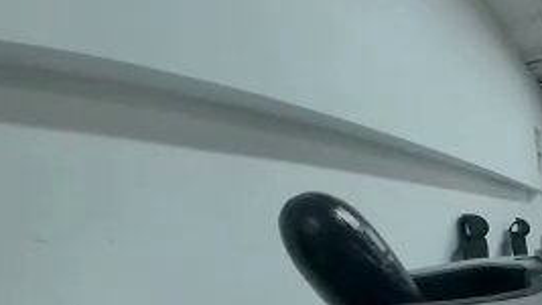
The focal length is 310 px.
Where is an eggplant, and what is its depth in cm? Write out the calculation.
Position in the image: (337, 251)
Edges: (311, 283), (379, 232)
Size in the image = √((379 - 311)² + (283 - 232)²) = 85 px
Actual size ≈ 3.9 cm
Depth = focal length · actual size / size in the image = 310 · 3.9 / 85 = 14.2 cm
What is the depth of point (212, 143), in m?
1.010
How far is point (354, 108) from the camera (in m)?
1.189
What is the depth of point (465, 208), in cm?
206.6
